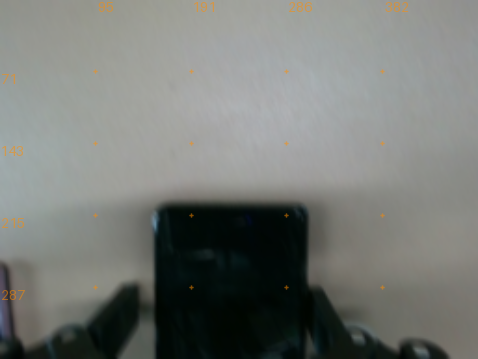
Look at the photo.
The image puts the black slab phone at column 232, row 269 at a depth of 13.0 centimeters.
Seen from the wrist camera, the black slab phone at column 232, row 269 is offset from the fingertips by 0.6 centimeters to the right.
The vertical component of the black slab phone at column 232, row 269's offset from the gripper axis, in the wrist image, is 2.6 centimeters up.
